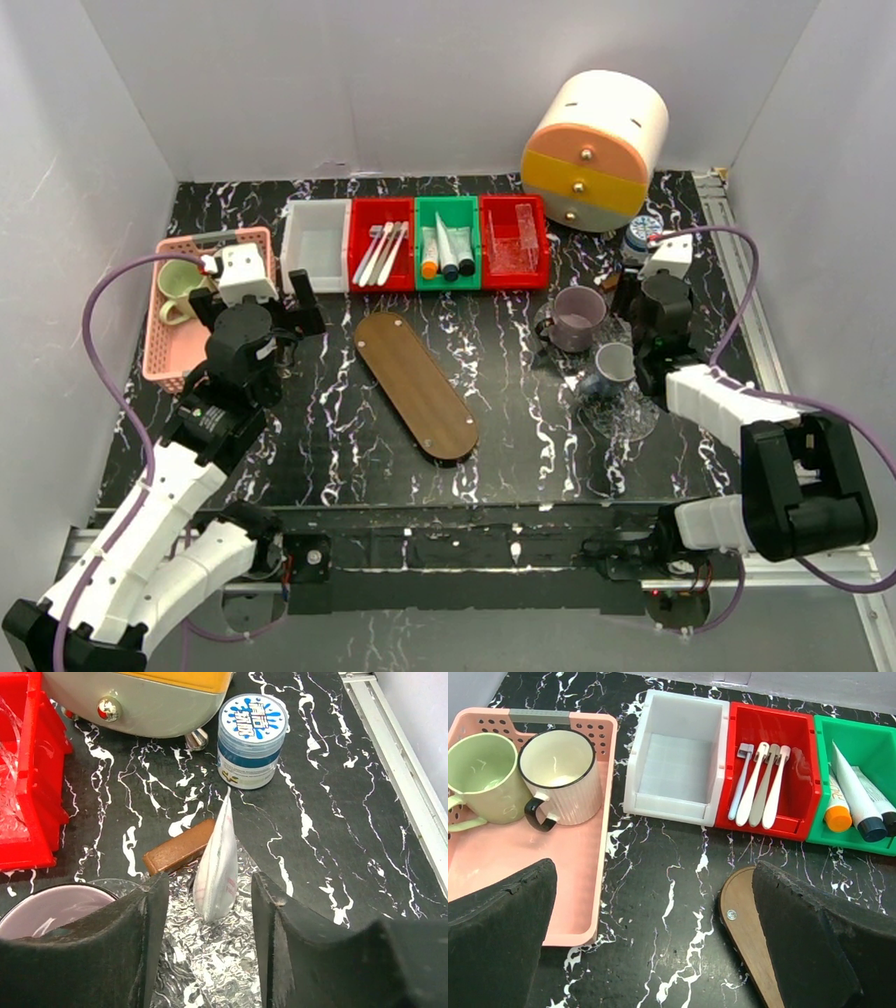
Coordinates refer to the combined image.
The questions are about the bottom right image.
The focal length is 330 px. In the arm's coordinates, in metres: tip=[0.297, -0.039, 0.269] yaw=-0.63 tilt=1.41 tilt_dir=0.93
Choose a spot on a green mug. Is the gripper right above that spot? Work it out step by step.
Green mug: pixel (480, 773)
Going straight down, the gripper lands at: (642, 959)
Error right in the picture ≈ -0.217 m
Error up in the picture ≈ 0.212 m
Picture right, in the arm's axes = (cos(yaw), sin(yaw)) = (cos(-0.63), sin(-0.63)) = (0.808, -0.589)
Picture up, in the arm's axes = (-sin(yaw), cos(yaw)) = (0.589, 0.808)
Move = error right × picture right + error up × picture up = -0.217 × (0.808, -0.589) + 0.212 × (0.589, 0.808) = (-0.050, 0.299) m
Goal = tip + move = (0.297, -0.039) + (-0.050, 0.299) = (0.247, 0.260) m
Length of the move = √((-0.050)² + 0.299²) = 0.303 m
Lined up (within 0.02 m)? 0.303 ≥ 0.02, so no
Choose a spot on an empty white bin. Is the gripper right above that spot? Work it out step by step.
Empty white bin: pixel (677, 765)
Going straight down, the gripper lands at: (642, 959)
Error right in the picture ≈ 0.044 m
Error up in the picture ≈ 0.277 m
Picture right, in the arm's axes = (cos(yaw), sin(yaw)) = (cos(-0.63), sin(-0.63)) = (0.808, -0.589)
Picture up, in the arm's axes = (-sin(yaw), cos(yaw)) = (0.589, 0.808)
Move = error right × picture right + error up × picture up = 0.044 × (0.808, -0.589) + 0.277 × (0.589, 0.808) = (0.199, 0.198) m
Goal = tip + move = (0.297, -0.039) + (0.199, 0.198) = (0.496, 0.159) m
Length of the move = √(0.199² + 0.198²) = 0.281 m
Lined up (within 0.02 m)? 0.281 ≥ 0.02, so no
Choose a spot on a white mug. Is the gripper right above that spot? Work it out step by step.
White mug: pixel (559, 765)
Going straight down, the gripper lands at: (642, 959)
Error right in the picture ≈ -0.112 m
Error up in the picture ≈ 0.217 m
Picture right, in the arm's axes = (cos(yaw), sin(yaw)) = (cos(-0.63), sin(-0.63)) = (0.808, -0.589)
Picture up, in the arm's axes = (-sin(yaw), cos(yaw)) = (0.589, 0.808)
Move = error right × picture right + error up × picture up = -0.112 × (0.808, -0.589) + 0.217 × (0.589, 0.808) = (0.037, 0.241) m
Goal = tip + move = (0.297, -0.039) + (0.037, 0.241) = (0.334, 0.202) m
Length of the move = √(0.037² + 0.241²) = 0.244 m
Lined up (within 0.02 m)? 0.244 ≥ 0.02, so no
